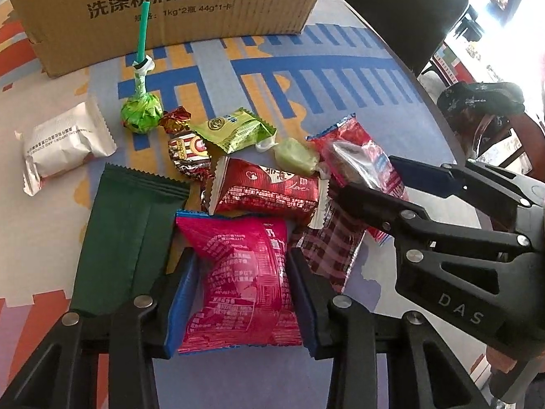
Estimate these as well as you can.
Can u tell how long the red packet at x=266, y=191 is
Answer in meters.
roughly 0.055 meters
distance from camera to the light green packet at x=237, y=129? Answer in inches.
roughly 5.3 inches
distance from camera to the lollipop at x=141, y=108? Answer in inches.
roughly 5.1 inches
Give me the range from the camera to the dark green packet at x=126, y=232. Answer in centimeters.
roughly 11.8 centimeters
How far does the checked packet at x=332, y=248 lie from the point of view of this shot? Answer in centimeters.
roughly 13.0 centimeters
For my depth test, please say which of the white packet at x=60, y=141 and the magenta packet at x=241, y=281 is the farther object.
the white packet
